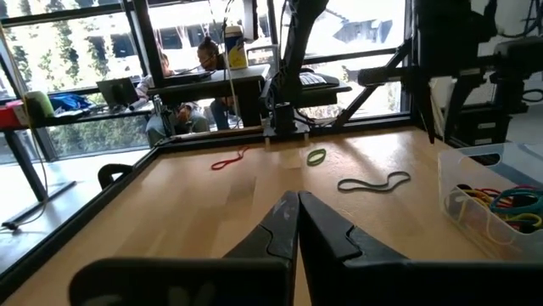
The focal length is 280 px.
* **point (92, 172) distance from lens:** 3.342 metres.
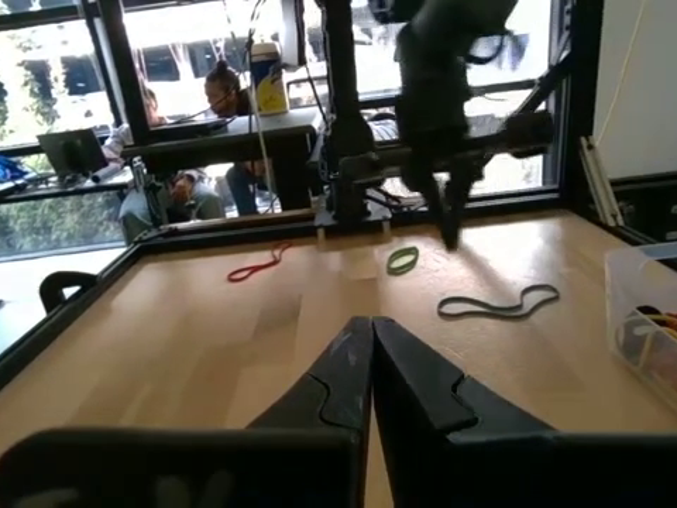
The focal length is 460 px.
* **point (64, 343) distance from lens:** 0.510 metres.
